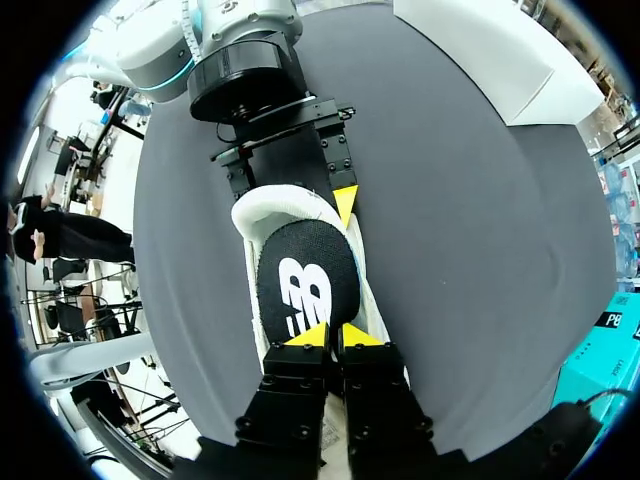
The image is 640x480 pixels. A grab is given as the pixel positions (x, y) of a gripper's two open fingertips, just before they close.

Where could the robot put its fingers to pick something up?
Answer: [[321, 188], [368, 178]]

